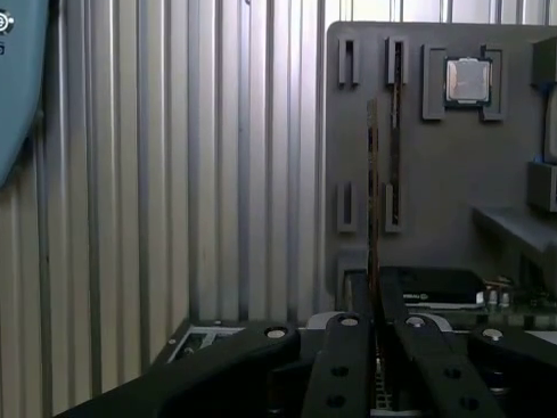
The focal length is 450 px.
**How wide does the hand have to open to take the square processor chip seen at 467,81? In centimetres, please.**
3 centimeters

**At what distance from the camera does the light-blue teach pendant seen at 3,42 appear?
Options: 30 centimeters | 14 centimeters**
30 centimeters

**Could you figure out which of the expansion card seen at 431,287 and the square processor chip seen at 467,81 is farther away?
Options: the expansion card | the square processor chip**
the square processor chip

